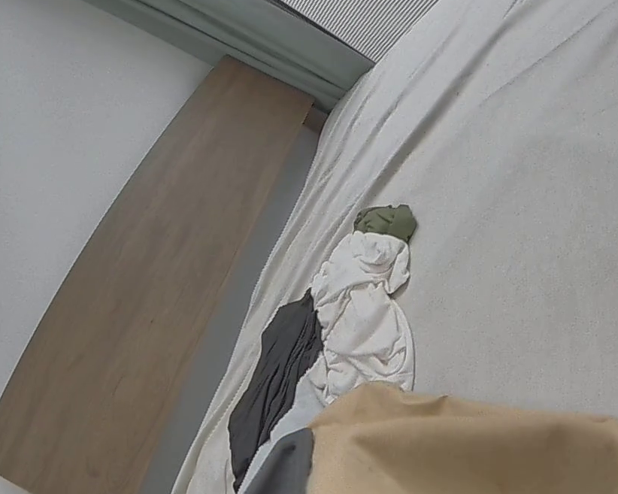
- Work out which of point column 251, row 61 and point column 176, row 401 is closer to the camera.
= point column 176, row 401
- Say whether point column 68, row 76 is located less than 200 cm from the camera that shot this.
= Yep
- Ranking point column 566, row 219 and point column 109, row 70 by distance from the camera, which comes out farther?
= point column 109, row 70
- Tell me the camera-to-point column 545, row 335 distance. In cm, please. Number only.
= 26.2
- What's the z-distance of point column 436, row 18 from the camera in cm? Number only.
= 88.6
